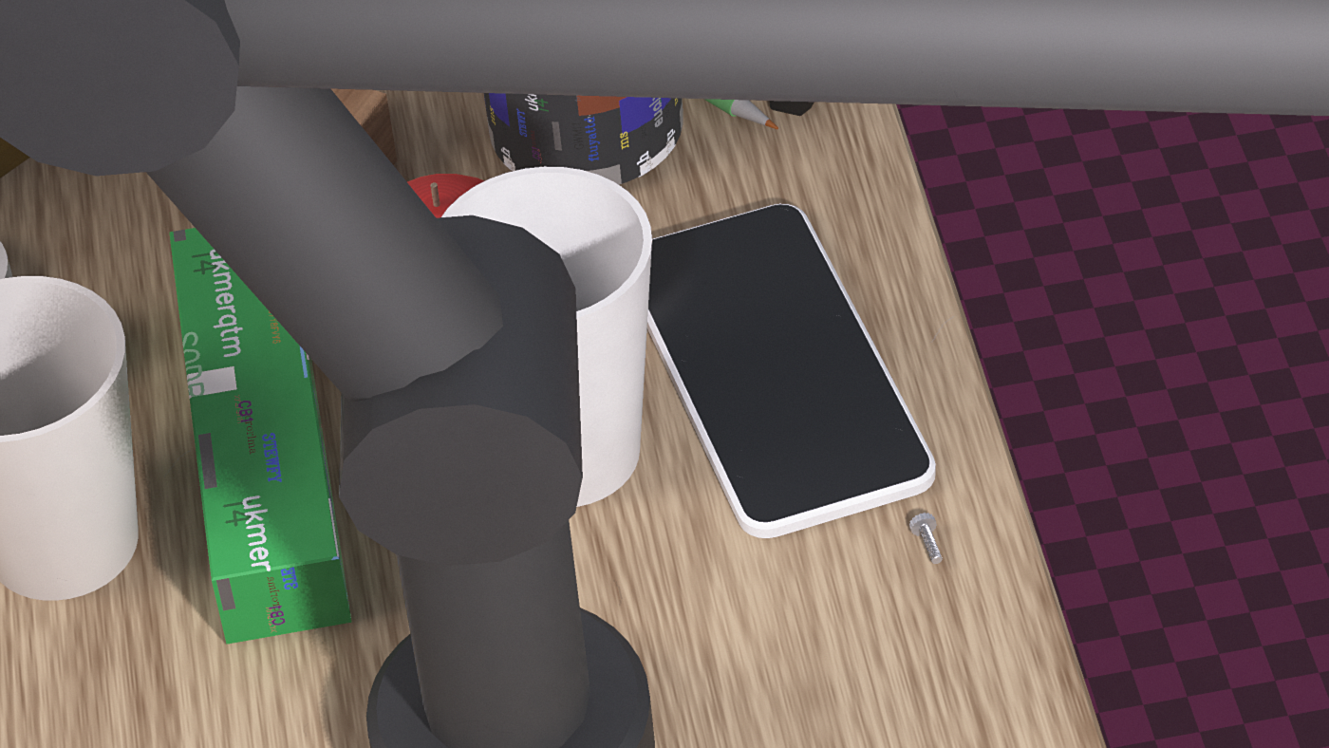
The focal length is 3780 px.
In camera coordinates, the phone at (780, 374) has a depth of 1.42 metres.
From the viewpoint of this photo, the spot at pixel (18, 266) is 1.50 metres away.
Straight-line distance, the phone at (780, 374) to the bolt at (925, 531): 0.09 metres.
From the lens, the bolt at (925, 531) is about 1.36 metres away.
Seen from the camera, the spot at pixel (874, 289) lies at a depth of 1.46 metres.
